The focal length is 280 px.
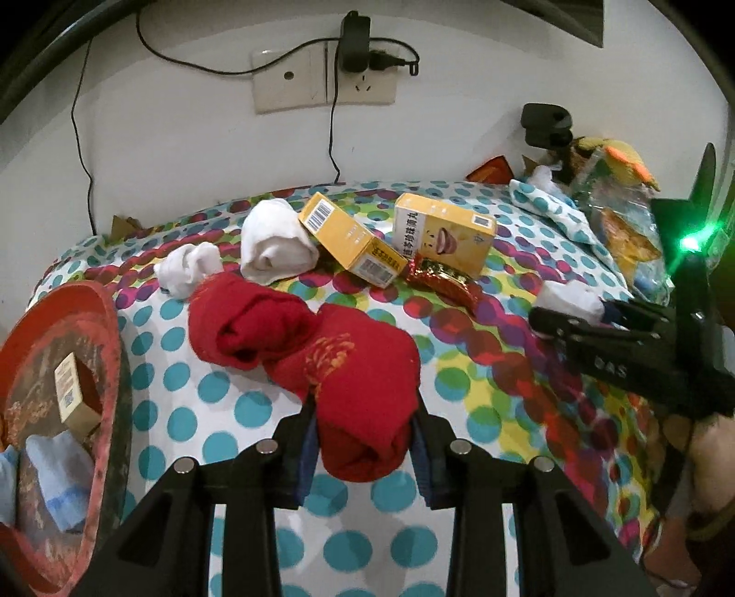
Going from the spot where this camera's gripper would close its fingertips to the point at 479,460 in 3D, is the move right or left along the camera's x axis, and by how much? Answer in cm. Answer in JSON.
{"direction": "right", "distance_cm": 3.3}

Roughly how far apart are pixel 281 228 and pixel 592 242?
0.334 m

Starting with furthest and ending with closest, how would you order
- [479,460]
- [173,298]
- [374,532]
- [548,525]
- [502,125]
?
[502,125] > [173,298] > [374,532] > [479,460] > [548,525]

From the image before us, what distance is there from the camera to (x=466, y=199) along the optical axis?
0.307m

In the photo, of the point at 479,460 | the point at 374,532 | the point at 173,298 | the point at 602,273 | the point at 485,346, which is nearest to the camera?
the point at 479,460

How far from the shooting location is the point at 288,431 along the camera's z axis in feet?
0.275

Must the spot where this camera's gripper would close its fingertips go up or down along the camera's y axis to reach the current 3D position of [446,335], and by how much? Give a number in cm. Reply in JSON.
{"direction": "up", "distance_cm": 2.3}

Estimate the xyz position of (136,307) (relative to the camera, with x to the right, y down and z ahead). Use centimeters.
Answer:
(-19.6, -0.7, 18.7)

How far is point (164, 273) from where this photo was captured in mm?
175

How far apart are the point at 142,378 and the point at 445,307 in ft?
0.718

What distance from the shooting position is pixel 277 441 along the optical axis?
0.256 feet

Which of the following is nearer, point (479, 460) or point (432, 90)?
point (479, 460)

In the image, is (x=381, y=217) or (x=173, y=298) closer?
(x=173, y=298)

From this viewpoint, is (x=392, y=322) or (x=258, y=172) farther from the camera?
(x=258, y=172)

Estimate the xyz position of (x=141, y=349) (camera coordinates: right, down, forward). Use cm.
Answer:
(-16.3, 2.5, 16.0)

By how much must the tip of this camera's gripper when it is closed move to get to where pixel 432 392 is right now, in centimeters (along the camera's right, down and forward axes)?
(3.9, 0.8, 2.0)

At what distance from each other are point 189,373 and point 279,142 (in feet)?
0.839

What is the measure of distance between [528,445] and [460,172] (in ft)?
1.138

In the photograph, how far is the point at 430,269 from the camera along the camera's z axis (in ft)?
0.628

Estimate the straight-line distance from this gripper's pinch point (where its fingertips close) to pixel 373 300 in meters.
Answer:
0.080

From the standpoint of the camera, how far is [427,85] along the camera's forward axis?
0.774 ft

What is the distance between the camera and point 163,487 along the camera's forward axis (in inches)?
1.99

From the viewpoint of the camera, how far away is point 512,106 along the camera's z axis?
0.260m

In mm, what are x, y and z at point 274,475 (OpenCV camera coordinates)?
(-25, 44, 67)

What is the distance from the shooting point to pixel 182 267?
0.576 ft

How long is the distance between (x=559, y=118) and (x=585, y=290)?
0.838 feet

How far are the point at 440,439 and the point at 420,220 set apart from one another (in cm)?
16.0
